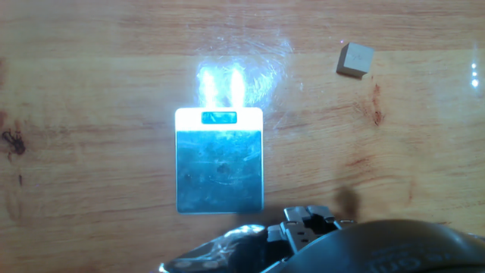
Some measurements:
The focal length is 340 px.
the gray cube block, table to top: 0.030 m
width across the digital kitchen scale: 0.104 m
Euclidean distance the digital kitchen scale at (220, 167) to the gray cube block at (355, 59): 0.203 m
